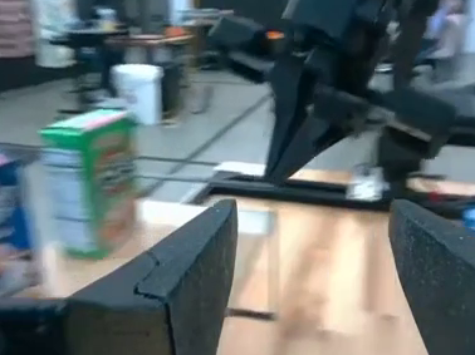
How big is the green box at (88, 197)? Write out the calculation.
True size ≈ 13.0 cm
Opposite edges: (87, 113), (90, 258)
Size in the image = √((90 − 87)² + (258 − 113)²) = 145 px
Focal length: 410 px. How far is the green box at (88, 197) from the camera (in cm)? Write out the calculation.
Distance from the camera = focal length × true size / size in the image = 410 × 13.0 / 145 = 36.8 cm
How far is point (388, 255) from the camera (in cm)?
63.2
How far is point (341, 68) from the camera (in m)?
0.281
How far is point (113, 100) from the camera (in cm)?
462.3
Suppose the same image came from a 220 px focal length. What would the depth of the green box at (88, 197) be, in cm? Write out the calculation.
Distance from the camera = focal length × true size / size in the image = 220 × 13.0 / 145 = 19.7 cm
